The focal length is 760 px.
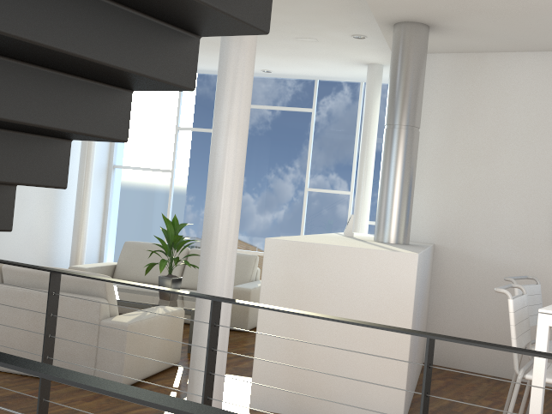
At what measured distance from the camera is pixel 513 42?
4.87 meters

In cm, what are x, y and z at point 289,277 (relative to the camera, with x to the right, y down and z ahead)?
(7, 34, 371)

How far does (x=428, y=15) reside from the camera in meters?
4.42

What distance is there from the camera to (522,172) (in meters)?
5.07

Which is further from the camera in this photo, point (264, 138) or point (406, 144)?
point (264, 138)

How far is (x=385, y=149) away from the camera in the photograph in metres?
4.67

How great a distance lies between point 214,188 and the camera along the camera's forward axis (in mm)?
3065

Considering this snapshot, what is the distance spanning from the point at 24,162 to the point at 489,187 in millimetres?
3576

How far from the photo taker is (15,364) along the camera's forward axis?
4.09ft

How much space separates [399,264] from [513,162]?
1920mm

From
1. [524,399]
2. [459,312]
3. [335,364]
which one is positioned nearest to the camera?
[524,399]

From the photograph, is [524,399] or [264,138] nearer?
[524,399]

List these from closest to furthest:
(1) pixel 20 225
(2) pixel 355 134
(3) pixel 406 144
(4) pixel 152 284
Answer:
(3) pixel 406 144
(4) pixel 152 284
(1) pixel 20 225
(2) pixel 355 134

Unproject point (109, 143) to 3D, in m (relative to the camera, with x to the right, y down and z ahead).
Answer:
(-1.91, -0.73, 8.73)

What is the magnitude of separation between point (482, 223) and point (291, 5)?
6.57 ft

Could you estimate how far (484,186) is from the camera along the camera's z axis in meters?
5.19

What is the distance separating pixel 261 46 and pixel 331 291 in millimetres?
3631

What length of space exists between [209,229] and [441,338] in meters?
1.34

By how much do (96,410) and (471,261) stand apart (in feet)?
9.26

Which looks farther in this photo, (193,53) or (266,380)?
(266,380)

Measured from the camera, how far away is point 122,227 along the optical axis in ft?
28.8

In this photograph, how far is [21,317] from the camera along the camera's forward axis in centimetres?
400

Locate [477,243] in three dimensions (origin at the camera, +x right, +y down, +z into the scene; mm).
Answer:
(1387, 247, 5195)
